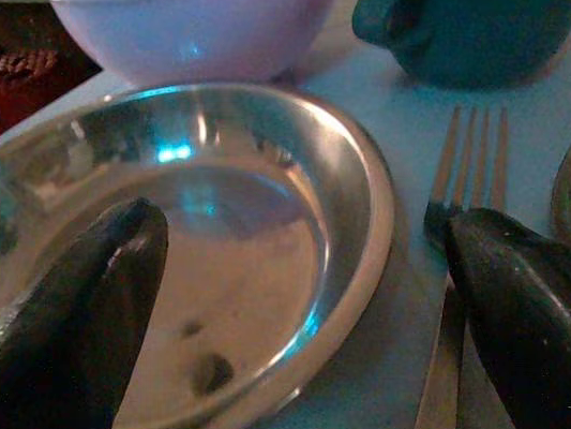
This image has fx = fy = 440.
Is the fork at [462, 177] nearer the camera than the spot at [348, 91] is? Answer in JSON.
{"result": true}

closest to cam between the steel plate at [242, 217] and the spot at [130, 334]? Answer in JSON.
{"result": "spot at [130, 334]"}

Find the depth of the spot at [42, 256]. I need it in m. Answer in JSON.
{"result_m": 0.152}

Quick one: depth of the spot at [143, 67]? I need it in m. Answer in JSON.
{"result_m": 0.172}

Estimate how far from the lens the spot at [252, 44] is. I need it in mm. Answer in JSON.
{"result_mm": 170}

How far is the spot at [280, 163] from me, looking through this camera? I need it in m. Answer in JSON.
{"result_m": 0.152}

